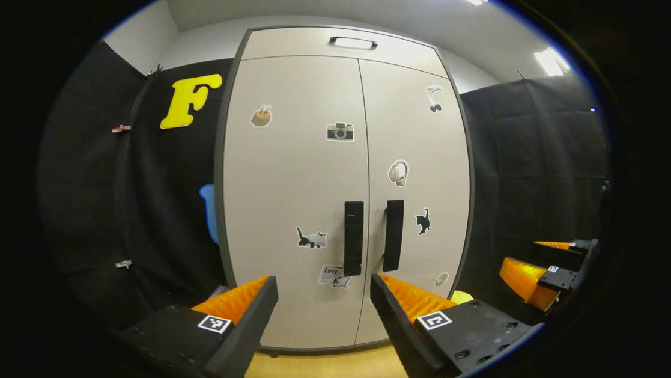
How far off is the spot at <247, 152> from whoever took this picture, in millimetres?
Somewhere near 304 millimetres.

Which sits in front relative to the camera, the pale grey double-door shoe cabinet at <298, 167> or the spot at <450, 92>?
Should be the pale grey double-door shoe cabinet at <298, 167>.

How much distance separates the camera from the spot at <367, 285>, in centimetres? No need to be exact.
34 centimetres.

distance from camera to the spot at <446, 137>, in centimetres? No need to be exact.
Maybe 36 centimetres.

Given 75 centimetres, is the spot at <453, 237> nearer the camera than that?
yes

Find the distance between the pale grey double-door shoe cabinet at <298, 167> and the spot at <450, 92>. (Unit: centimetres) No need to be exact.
Approximately 44 centimetres.

